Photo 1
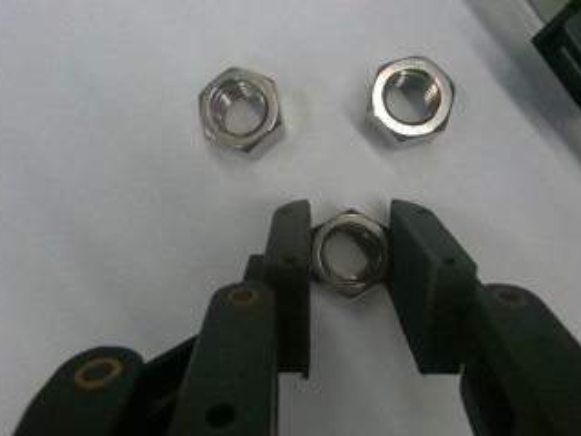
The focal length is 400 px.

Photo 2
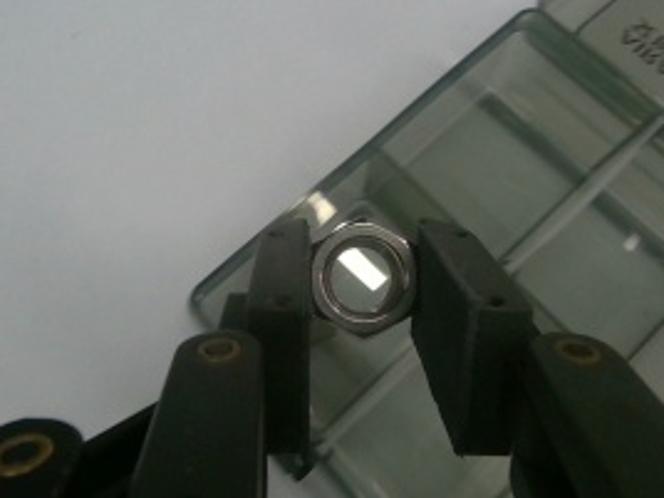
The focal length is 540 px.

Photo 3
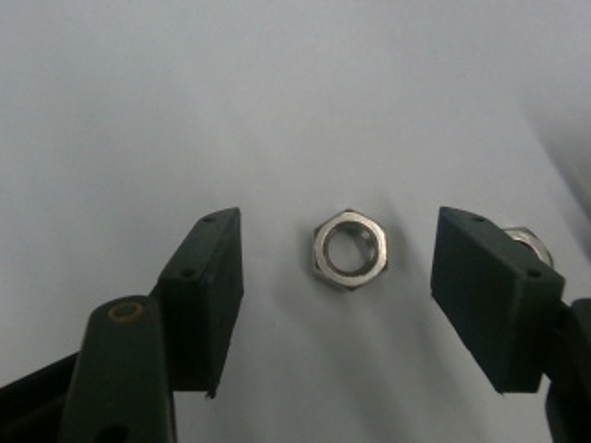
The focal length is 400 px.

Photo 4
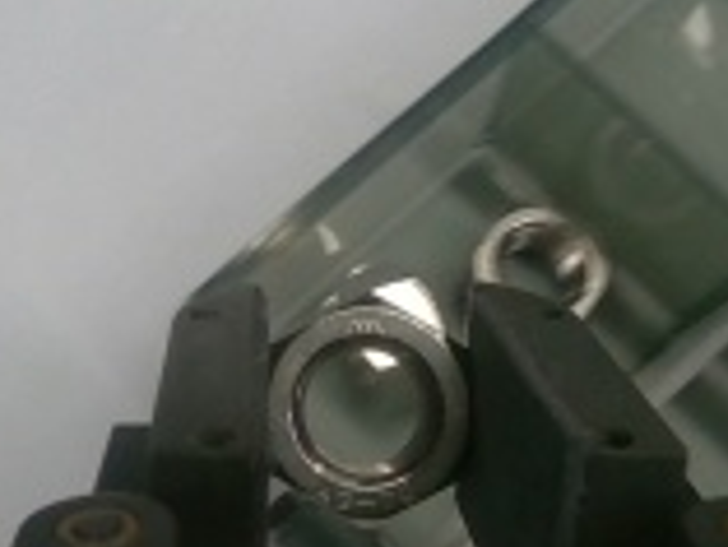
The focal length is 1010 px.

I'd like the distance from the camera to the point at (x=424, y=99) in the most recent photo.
~14.6 cm
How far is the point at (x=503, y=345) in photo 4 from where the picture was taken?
~9.2 cm
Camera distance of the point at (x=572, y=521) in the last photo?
~7.5 cm
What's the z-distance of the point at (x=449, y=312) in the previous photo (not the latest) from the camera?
~8.9 cm
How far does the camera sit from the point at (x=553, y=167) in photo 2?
~18.9 cm
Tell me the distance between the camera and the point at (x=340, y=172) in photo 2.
~15.2 cm
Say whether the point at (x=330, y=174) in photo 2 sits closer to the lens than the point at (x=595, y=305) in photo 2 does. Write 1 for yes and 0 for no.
1
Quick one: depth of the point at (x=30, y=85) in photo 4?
~18.2 cm
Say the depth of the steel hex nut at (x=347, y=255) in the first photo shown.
~10.7 cm
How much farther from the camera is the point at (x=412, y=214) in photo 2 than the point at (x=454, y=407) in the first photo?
7.0 cm
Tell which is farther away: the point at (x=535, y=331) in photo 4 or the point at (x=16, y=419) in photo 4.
The point at (x=16, y=419) in photo 4
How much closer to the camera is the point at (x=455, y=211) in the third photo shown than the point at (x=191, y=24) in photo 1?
2.4 cm
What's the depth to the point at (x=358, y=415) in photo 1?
~10.8 cm
